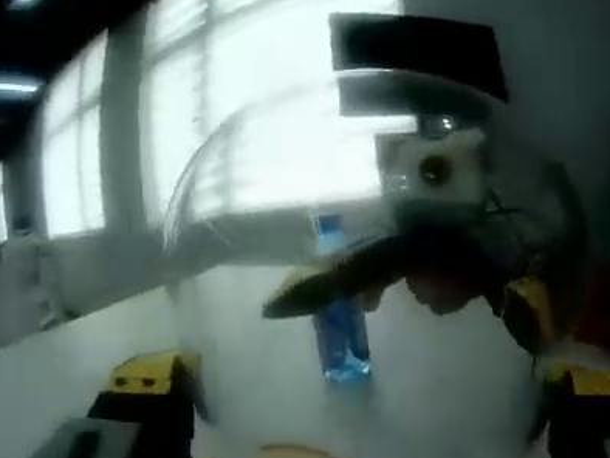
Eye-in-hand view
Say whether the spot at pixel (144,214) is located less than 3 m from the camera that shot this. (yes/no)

yes

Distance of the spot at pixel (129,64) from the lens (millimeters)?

Roughly 1920 mm from the viewpoint.

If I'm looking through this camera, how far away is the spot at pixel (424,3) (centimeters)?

Around 106.7 cm.

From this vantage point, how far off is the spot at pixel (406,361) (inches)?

I'd say 17.0 in.

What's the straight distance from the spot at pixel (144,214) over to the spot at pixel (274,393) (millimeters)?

1911 mm or so.

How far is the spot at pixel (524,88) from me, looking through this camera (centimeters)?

Its depth is about 91.3 cm.

